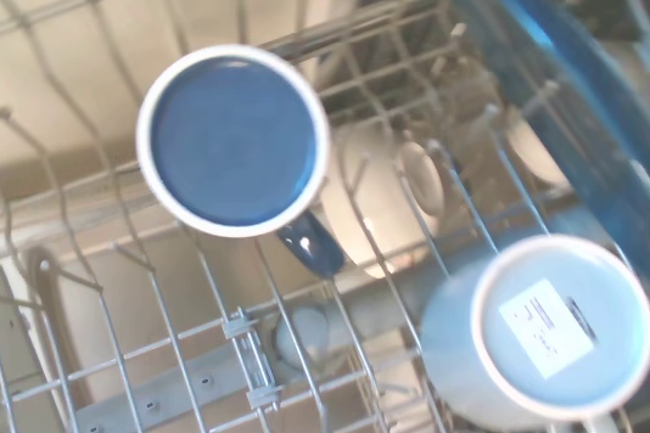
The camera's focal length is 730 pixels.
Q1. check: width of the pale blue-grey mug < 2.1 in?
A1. No

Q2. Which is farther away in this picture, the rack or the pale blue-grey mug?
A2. The rack

